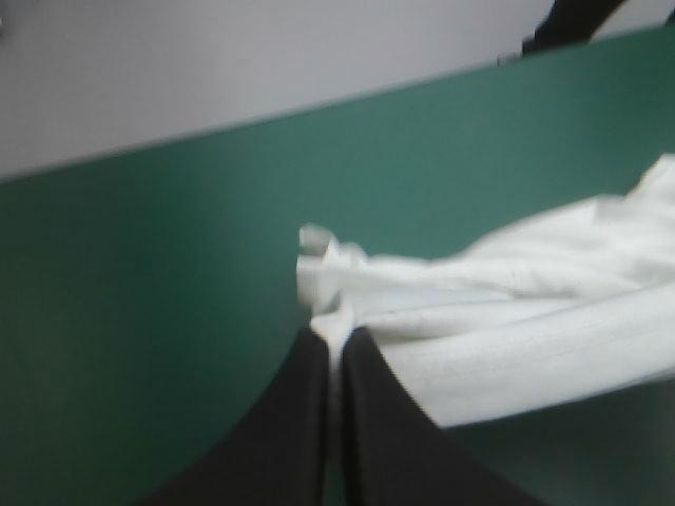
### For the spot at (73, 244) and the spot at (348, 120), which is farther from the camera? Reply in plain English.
I'd go with the spot at (348, 120).

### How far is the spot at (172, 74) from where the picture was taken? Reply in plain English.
I'd estimate 1.760 m.

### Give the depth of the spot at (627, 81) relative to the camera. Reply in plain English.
Roughly 0.663 m from the viewpoint.

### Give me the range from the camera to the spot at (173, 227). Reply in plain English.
It's 0.546 m away.

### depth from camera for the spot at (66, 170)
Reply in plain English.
Somewhere near 0.583 m.

